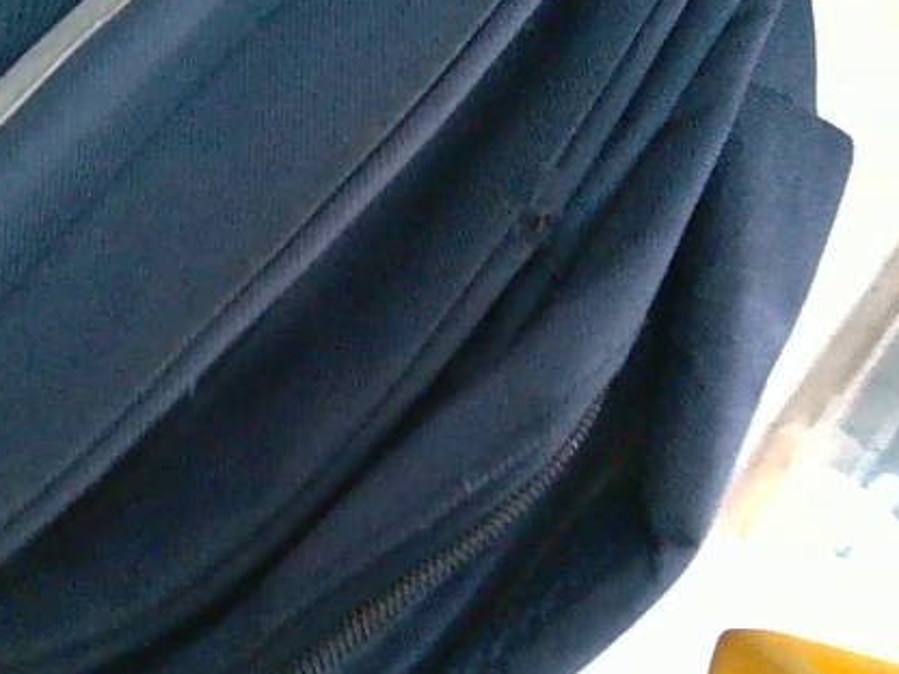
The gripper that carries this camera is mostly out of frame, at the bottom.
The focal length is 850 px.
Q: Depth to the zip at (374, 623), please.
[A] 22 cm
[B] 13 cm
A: [B]
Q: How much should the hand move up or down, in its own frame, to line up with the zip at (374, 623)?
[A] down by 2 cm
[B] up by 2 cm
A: [A]
